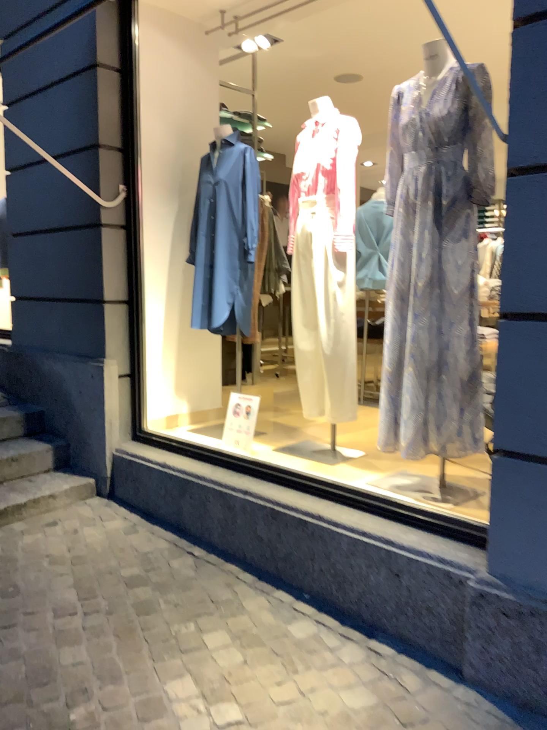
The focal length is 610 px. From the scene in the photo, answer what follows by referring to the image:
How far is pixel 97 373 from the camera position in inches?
133

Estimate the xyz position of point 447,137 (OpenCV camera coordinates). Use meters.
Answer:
(0.67, -0.84, 2.31)

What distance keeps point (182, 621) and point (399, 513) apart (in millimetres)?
880

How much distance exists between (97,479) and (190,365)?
872 millimetres

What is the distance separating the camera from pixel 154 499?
10.1 feet

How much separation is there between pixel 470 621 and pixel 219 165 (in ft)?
8.31

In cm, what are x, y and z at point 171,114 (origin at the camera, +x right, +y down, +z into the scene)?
(-58, -139, 348)

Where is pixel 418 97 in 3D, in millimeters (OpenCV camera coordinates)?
(574, -1018, 2381)

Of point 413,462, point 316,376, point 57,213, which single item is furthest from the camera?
point 57,213

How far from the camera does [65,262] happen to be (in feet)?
11.7

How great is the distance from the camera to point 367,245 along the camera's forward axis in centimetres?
444

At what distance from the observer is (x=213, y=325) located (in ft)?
11.1

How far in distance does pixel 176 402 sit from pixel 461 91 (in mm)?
2353

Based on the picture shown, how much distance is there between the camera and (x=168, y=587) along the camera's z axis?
2412 millimetres

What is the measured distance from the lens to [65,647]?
202 cm

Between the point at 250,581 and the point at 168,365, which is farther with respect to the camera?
the point at 168,365

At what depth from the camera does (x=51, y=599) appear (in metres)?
2.31

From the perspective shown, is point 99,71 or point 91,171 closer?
point 99,71

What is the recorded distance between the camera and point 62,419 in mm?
3646

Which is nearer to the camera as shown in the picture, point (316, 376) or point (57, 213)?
point (316, 376)

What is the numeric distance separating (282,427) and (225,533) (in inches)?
38.2

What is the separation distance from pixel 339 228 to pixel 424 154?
585 mm

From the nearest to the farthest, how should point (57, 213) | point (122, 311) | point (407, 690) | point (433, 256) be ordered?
point (407, 690) → point (433, 256) → point (122, 311) → point (57, 213)
